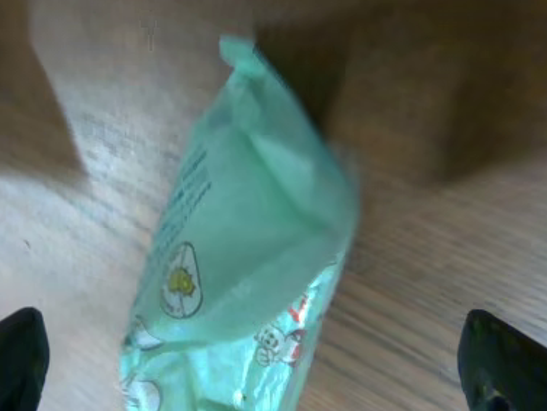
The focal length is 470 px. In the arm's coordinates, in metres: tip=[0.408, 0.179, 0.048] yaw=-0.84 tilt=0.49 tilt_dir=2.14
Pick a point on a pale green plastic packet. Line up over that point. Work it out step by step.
Pale green plastic packet: pixel (257, 227)
Going straight down, the gripper lands at: (280, 293)
Error right in the picture ~ -0.008 m
Error up in the picture ~ 0.013 m
Picture right, in the arm's axes = (cos(yaw), sin(yaw)) = (cos(-0.84), sin(-0.84)) = (0.667, -0.745)
Picture up, in the arm's axes = (-sin(yaw), cos(yaw)) = (0.745, 0.667)
Move = error right * picture right + error up * picture up = -0.008 * (0.667, -0.745) + 0.013 * (0.745, 0.667) = (0.004, 0.015) m
New position = tip + move = (0.408, 0.179) + (0.004, 0.015) = (0.412, 0.194) m
Distance to move = sqrt(0.004**2 + 0.015**2) = 0.016 m
Lined up before moving (within 0.02 m)? 0.016 < 0.02, so yes
